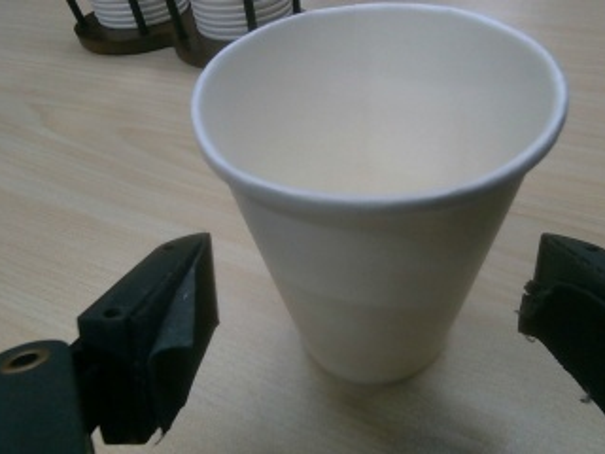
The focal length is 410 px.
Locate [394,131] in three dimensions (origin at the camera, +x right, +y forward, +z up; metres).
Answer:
(0.028, 0.123, 0.029)

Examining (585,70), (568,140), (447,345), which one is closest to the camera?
(447,345)

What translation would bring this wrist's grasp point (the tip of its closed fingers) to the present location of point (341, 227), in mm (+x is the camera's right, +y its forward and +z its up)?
(-11, -42, 6)

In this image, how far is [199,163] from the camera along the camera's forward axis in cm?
22.2

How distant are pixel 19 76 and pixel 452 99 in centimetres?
34.0

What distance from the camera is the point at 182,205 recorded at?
0.200m

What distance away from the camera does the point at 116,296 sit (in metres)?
0.070

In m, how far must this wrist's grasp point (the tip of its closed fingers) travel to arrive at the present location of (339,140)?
0.036

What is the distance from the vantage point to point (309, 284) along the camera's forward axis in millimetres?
90

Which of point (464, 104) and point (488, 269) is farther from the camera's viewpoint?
point (488, 269)

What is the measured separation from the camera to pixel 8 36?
0.387 metres

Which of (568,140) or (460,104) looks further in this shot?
(568,140)

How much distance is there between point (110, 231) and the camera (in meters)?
0.193

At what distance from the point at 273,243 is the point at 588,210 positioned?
152mm

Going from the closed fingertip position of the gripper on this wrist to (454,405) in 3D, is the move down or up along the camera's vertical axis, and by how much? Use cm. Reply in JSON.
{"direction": "down", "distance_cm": 4.8}

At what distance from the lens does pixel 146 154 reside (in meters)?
0.233

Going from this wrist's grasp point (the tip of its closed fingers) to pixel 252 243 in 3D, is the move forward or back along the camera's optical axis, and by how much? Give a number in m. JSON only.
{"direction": "forward", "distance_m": 0.066}

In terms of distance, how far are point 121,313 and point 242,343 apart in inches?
3.35

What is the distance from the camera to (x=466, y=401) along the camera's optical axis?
0.121 metres

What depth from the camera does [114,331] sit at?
64 millimetres

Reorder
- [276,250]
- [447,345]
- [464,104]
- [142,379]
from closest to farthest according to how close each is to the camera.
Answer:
[142,379], [276,250], [464,104], [447,345]

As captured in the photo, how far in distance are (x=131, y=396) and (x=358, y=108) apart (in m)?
0.094

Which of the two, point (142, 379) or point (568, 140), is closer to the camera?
point (142, 379)

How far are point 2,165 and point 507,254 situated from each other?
266 millimetres

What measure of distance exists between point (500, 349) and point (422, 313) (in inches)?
2.19

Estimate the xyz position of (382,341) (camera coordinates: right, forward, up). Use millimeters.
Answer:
(21, 104, -29)

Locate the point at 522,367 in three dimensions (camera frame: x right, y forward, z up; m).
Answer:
(0.070, 0.126, -0.045)
